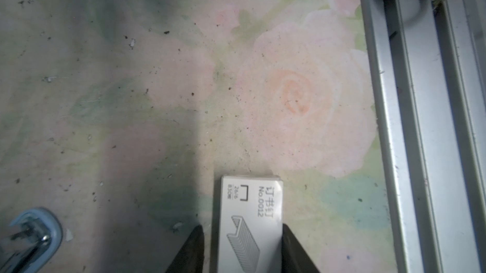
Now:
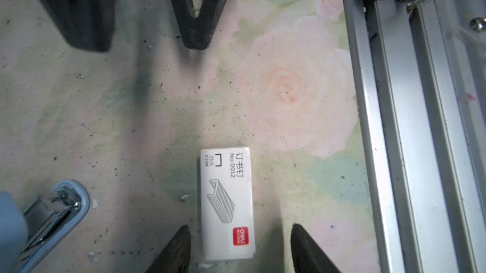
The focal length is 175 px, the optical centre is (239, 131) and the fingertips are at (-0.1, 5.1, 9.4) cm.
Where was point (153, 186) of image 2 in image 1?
[139, 214]
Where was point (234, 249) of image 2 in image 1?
out of view
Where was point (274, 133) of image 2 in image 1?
[282, 149]
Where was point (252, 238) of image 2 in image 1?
out of view
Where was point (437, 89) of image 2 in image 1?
[464, 97]
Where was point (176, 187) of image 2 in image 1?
[167, 215]
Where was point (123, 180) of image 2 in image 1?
[102, 207]
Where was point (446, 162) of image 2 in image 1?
[473, 182]
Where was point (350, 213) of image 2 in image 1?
[369, 241]
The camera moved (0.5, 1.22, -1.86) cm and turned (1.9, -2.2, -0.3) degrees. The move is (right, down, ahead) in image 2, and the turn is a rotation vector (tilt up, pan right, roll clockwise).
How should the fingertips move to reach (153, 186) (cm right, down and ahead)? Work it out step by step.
Same point in image 1: (139, 214)
Lens distortion: small
With the camera's turn undone = (139, 214) rotated by (-1.9, 2.2, 0.3) degrees = (146, 219)
Disparity in y = 219 - 186 = 33 px
Pixels from centre = 219 - 131 = 88 px
Depth = (focal length * move down - pixels from centre * move ahead) / disparity = (175 * 1.22 - 88 * (-1.86)) / 33 = (213.5 - (-163.68)) / 33 = 377.18 / 33 = 11.4 cm
Right of the camera ~ -5.7 cm
Down from the camera ~ 3.4 cm
Offset = (right, down, depth) - fingertips = (-5.7, 3.4, 11.4) - (-0.1, 5.1, 9.4) = (-5.6, -1.7, 2.0) cm
Between the fingers? no
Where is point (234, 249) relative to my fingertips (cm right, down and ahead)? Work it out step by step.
Same point in image 1: out of view, so can't triangulate
Estimated depth ~ 9.9 cm
Right of the camera ~ -0.3 cm
Down from the camera ~ 6.3 cm
Offset = (right, down, depth) - fingertips = (-0.3, 6.3, 9.9) - (-0.1, 5.1, 9.4) = (-0.2, 1.2, 0.5) cm
Between the fingers? maybe
